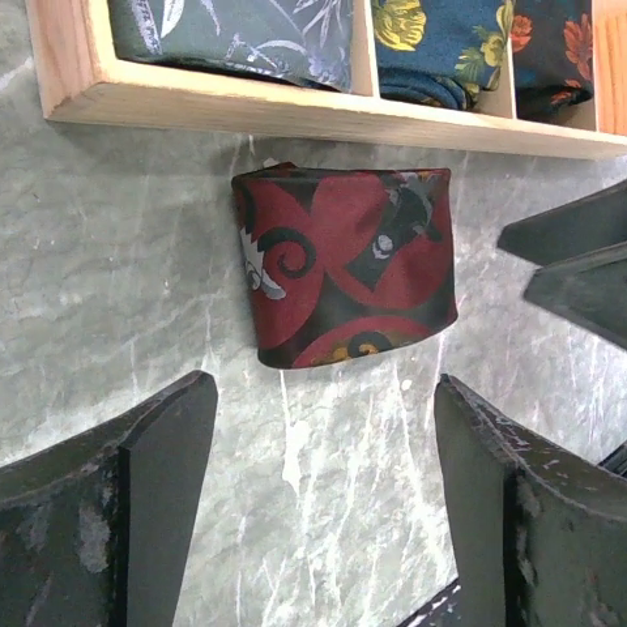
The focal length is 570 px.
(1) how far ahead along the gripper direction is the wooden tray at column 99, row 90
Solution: ~0.073 m
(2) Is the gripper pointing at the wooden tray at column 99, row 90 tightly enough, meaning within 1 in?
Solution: No
